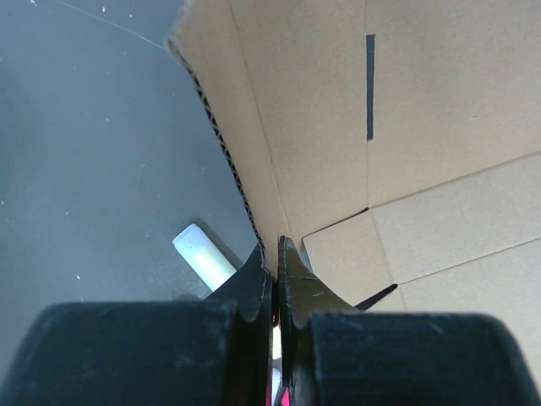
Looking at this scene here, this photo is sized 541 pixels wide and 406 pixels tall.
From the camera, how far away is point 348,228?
22.7cm

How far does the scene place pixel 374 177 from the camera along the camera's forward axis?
0.726 ft

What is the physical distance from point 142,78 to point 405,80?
0.18 metres

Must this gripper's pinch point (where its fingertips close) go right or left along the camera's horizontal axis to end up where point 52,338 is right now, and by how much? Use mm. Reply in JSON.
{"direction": "left", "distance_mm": 23}

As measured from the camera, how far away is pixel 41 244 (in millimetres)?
260

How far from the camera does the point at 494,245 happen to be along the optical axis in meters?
0.23

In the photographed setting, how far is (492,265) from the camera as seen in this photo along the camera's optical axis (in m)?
0.23

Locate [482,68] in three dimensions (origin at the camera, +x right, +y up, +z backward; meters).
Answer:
(0.127, 0.083, -0.200)

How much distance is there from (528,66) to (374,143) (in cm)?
10.6

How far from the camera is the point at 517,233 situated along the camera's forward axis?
0.23 meters

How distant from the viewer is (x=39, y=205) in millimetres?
257

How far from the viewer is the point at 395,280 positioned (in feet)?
0.75

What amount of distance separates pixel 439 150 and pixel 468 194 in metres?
0.04

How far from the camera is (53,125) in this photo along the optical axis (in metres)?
0.25

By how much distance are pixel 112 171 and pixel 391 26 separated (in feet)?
0.71

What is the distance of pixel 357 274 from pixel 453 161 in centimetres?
10.1

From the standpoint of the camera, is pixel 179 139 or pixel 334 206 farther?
pixel 179 139

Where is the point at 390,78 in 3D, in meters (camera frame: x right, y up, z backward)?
(0.069, 0.075, -0.197)

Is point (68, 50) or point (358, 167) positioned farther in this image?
point (68, 50)

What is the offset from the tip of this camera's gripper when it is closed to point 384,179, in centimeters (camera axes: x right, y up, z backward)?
(7.3, 3.5, -7.3)

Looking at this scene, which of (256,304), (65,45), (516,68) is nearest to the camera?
(256,304)

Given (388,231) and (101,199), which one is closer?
(388,231)

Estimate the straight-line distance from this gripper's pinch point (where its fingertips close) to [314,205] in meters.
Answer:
0.08

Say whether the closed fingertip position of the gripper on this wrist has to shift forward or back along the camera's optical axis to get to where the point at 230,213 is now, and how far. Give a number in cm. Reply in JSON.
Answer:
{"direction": "forward", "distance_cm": 10.2}

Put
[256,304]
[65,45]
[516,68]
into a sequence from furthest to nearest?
1. [65,45]
2. [516,68]
3. [256,304]

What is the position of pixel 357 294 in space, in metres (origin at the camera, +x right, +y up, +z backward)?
(0.057, -0.063, -0.229)

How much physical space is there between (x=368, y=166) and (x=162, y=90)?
0.523 feet
